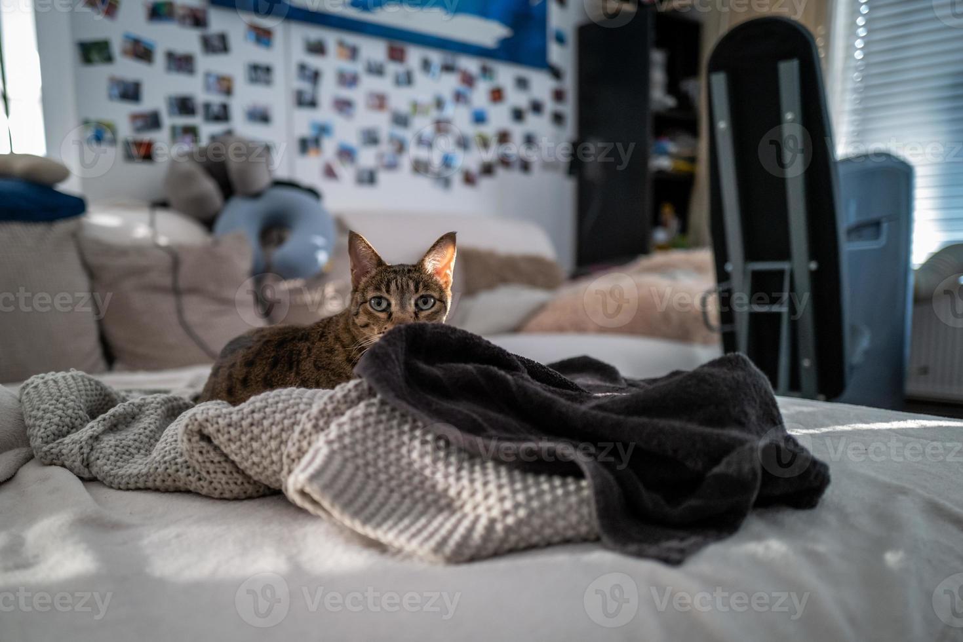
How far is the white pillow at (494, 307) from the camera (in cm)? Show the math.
Edge pixels: (446, 322), (552, 296)
Real size: about 36.9 cm
Size in pixels = sqrt((552 - 446)^2 + (322 - 296)^2) = 109 px
Focal length: about 630 px
Distance from the camera = focal length * real size / size in pixels = 630 * 36.9 / 109 = 213.3 cm
